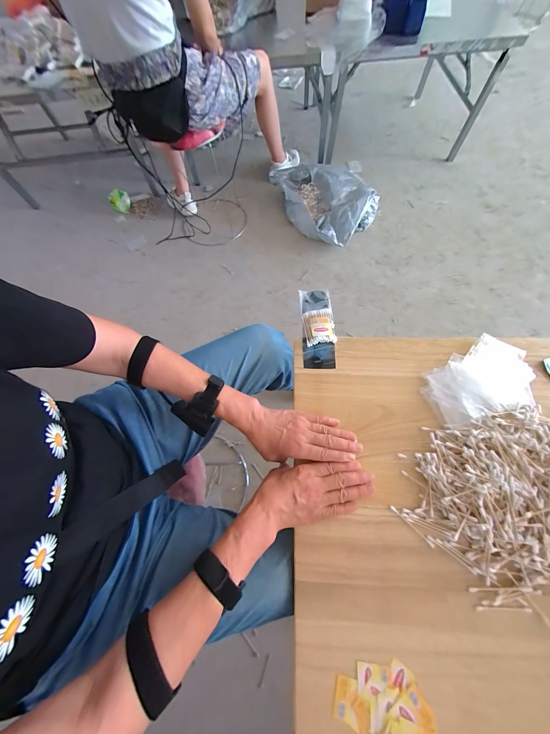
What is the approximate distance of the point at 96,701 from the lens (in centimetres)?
19.2

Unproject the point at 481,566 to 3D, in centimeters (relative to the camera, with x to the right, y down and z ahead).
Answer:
(28.3, 27.3, 33.1)

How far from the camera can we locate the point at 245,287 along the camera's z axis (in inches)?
45.92

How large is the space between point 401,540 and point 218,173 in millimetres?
1704

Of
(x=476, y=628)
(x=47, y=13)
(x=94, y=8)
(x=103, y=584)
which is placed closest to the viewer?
(x=103, y=584)

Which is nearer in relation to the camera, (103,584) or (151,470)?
(103,584)

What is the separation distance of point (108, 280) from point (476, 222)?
1925 millimetres

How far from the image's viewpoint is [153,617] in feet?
0.784

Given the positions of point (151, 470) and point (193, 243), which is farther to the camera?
point (193, 243)

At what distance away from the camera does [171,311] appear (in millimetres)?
1213

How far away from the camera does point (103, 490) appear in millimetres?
292

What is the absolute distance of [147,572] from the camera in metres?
0.322

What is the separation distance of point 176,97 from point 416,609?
4.366ft

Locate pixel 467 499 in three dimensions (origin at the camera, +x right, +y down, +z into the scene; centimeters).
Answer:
(27.7, 19.2, 34.8)

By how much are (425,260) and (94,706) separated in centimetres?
152.4

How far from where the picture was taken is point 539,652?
300mm

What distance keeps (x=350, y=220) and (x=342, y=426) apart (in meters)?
1.156

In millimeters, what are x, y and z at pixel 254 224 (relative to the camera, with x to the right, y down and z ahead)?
(-111, -770, 1306)

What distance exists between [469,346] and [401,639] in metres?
0.460

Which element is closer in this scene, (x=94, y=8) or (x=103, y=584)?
(x=103, y=584)

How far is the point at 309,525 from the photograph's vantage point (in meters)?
0.361

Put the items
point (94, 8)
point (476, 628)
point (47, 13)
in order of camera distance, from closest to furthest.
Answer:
point (476, 628)
point (94, 8)
point (47, 13)

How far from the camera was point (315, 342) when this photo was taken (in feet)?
1.541
